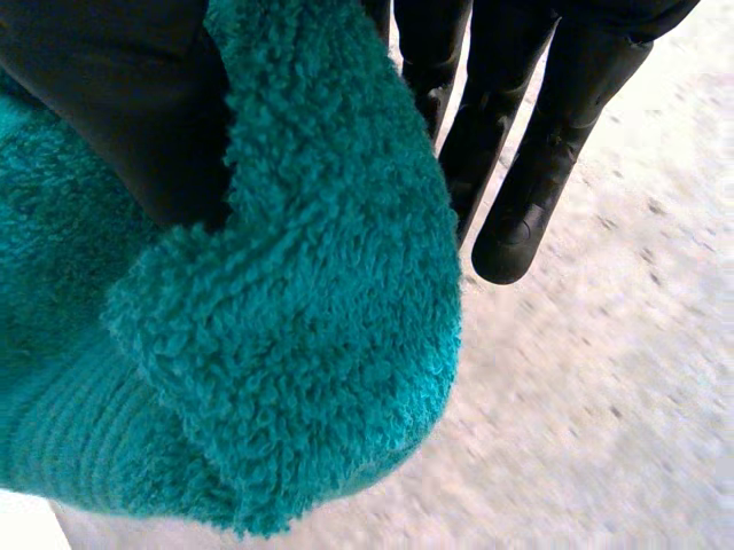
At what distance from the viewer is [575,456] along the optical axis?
40.2cm

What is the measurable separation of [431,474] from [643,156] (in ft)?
1.320

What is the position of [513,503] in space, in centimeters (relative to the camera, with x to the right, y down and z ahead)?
(13.3, 20.6, 39.8)

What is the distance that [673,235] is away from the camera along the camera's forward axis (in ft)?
1.513

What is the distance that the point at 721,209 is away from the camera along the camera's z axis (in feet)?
1.533

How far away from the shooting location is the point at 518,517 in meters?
0.395

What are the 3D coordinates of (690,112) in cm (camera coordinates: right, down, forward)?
(36.6, -17.7, 50.0)

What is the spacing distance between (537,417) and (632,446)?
85 millimetres

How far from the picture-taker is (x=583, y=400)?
16.35 inches

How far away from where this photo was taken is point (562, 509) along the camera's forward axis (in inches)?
15.44

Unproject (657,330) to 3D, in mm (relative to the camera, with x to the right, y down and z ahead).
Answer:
(284, 57, 431)

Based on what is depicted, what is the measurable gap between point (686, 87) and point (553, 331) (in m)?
0.332

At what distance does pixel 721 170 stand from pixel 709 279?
12.7cm

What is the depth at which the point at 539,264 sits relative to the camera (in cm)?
46.1

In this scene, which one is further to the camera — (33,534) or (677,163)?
(677,163)

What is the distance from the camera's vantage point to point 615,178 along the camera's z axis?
483mm

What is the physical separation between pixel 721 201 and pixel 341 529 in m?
0.504

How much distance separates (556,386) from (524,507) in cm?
11.0

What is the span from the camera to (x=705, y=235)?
0.460 metres
